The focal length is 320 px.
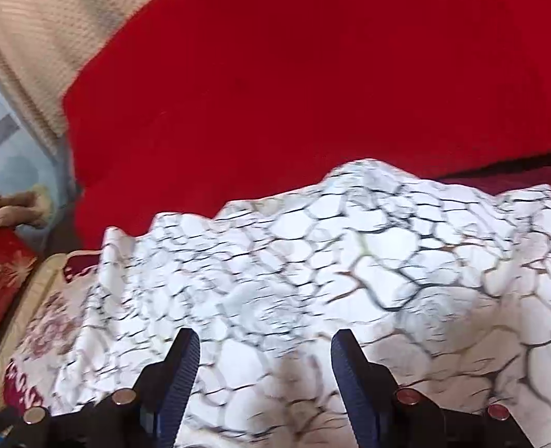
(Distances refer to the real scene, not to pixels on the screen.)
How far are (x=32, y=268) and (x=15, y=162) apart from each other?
1.995ft

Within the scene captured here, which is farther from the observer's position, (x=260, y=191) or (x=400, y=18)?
(x=260, y=191)

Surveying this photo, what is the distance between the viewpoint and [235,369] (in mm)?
187

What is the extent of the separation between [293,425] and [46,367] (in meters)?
0.526

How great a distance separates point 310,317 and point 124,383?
19.0cm

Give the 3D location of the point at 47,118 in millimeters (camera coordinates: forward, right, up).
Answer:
(1082, -987, 488)

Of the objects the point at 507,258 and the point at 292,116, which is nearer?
the point at 507,258

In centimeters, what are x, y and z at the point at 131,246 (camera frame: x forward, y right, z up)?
(42.9, -20.9, -3.1)

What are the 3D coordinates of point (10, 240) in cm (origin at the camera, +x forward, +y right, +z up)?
(71.3, -79.3, -3.0)

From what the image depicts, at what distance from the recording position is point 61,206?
0.978 metres

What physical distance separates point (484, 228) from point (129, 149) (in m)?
0.706

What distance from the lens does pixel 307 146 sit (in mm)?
452

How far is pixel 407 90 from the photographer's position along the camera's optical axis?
0.371m

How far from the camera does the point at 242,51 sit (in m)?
0.482

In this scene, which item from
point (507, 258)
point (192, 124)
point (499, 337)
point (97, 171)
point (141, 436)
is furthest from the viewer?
point (97, 171)

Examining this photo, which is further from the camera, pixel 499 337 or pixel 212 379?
pixel 212 379

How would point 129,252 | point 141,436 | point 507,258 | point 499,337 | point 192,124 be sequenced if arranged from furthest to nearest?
point 192,124 > point 129,252 > point 507,258 > point 499,337 > point 141,436

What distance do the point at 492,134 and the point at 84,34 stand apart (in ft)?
3.855

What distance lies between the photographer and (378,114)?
39.6cm

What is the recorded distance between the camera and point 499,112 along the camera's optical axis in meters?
0.312

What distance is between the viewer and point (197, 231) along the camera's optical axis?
0.347m

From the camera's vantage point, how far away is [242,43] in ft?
1.575

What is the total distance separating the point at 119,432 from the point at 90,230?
0.862 m
